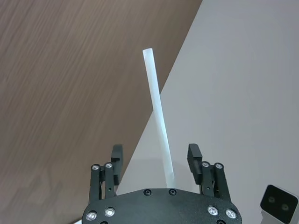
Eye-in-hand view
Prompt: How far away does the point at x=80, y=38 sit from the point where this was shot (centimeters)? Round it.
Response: The point at x=80, y=38 is at a depth of 31cm.

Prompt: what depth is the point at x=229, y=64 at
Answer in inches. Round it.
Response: Looking through the camera, the point at x=229, y=64 is about 27in away.

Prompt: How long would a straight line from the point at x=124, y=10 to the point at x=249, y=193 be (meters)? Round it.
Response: Going straight from the point at x=124, y=10 to the point at x=249, y=193 covers 0.64m.

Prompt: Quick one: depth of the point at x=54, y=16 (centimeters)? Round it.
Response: Looking through the camera, the point at x=54, y=16 is about 26cm away.

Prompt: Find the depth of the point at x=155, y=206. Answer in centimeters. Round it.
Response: The point at x=155, y=206 has a depth from the camera of 9cm.

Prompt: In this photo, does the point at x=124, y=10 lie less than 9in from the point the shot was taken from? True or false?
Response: False.

